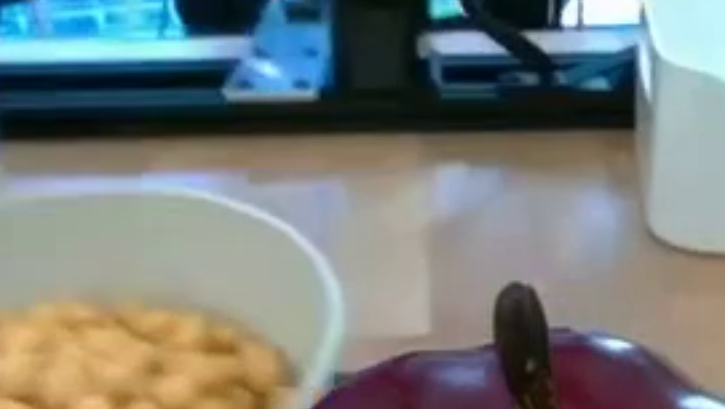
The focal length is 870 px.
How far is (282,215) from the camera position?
408 millimetres

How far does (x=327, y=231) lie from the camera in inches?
15.47

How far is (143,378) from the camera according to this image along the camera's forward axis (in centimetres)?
22.3

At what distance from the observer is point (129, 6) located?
10.949 feet

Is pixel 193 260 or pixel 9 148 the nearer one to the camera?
pixel 193 260

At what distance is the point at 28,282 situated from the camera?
269 mm

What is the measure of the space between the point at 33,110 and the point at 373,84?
18.4 centimetres

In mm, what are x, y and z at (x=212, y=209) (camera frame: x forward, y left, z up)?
(257, 42, -2)

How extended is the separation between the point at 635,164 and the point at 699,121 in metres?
0.110

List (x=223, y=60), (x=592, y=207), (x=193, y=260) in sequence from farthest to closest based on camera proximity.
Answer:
(x=223, y=60), (x=592, y=207), (x=193, y=260)

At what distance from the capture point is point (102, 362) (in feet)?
0.740

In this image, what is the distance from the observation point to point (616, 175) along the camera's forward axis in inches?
16.96

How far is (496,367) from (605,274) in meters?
0.274

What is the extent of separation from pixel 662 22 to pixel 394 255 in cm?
18.7

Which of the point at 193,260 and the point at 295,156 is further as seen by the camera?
the point at 295,156

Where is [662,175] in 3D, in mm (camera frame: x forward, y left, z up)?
(354, -125, 12)

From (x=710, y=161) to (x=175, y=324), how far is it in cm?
21.5

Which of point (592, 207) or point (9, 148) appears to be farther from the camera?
point (9, 148)

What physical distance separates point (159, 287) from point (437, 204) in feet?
0.569

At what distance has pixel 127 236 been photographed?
0.269 m

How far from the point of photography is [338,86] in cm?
49.0

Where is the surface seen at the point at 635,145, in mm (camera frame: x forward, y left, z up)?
(460, -147, 31)

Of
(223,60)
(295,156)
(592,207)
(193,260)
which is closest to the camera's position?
(193,260)
